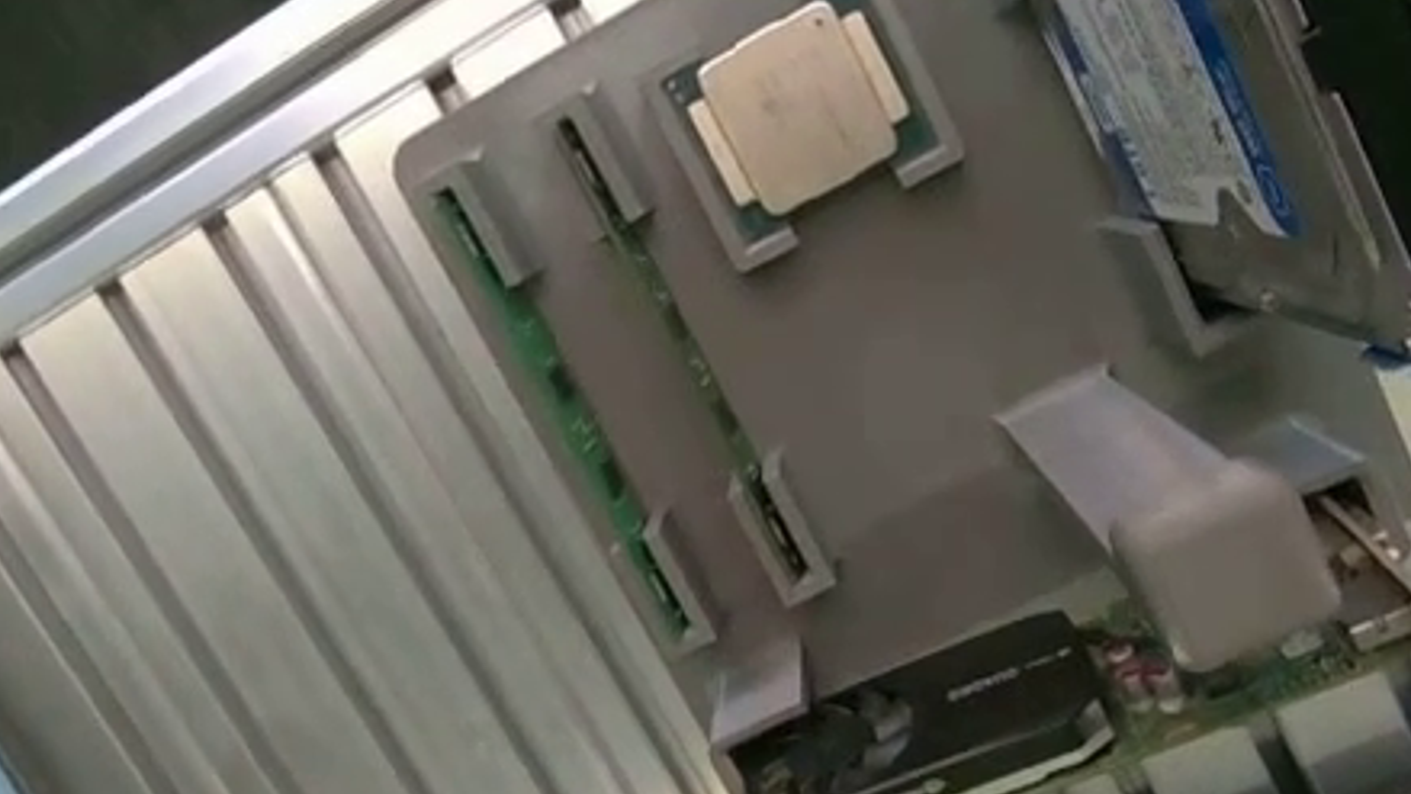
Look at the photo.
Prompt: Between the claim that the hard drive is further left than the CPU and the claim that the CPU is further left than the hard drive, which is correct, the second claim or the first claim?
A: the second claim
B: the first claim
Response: A

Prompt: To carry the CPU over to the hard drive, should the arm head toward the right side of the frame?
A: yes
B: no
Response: A

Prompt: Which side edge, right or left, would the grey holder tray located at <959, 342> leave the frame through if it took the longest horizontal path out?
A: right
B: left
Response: B

